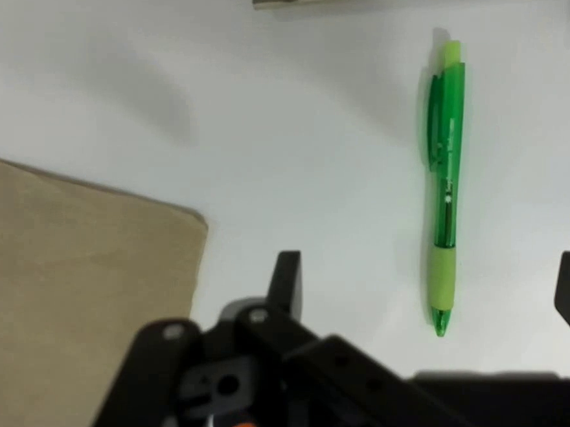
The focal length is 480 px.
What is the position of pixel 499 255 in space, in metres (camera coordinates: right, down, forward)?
(0.104, 0.020, 0.220)

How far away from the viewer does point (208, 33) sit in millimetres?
195

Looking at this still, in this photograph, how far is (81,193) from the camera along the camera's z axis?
222 mm

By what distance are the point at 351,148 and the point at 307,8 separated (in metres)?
0.060

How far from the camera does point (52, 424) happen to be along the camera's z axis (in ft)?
0.854

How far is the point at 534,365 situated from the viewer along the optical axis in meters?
0.241

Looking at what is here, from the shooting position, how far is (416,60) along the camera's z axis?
193mm

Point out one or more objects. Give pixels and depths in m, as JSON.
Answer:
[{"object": "white table", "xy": [322, 142], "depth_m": 0.209}, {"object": "pale sleeve", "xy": [443, 278], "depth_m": 0.219}, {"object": "clip", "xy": [433, 122], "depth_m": 0.197}]

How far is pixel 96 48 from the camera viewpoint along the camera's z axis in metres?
0.200

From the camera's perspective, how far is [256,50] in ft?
0.645

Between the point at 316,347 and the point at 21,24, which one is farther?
the point at 21,24

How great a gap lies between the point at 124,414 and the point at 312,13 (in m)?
0.159

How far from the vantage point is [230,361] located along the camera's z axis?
113mm

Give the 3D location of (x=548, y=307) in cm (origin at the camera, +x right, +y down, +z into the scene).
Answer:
(13.4, 4.8, 22.8)

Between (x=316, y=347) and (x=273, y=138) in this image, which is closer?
(x=316, y=347)

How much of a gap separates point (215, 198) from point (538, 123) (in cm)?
14.8

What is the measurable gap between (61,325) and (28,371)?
1.23 inches

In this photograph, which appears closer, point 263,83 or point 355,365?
point 355,365
